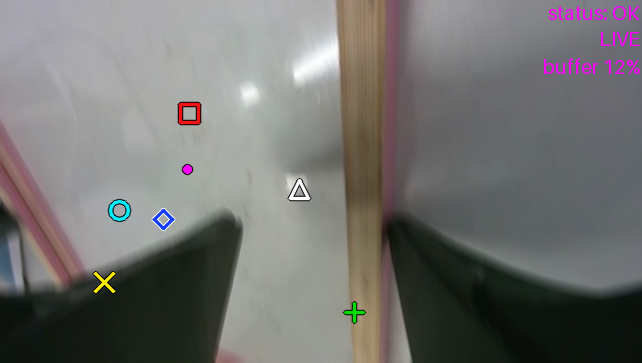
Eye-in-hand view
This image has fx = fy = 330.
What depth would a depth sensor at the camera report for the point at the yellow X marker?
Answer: 7.1 cm
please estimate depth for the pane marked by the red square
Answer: 17.6 cm
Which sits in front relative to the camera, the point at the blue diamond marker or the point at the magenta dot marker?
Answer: the point at the magenta dot marker
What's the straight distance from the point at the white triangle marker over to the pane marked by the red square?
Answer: 7.2 cm
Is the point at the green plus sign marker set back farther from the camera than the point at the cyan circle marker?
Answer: no
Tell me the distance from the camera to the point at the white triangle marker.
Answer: 17.1 cm
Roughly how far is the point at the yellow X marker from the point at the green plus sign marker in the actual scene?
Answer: 13.1 cm
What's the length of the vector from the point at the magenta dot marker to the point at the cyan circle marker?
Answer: 9.7 cm
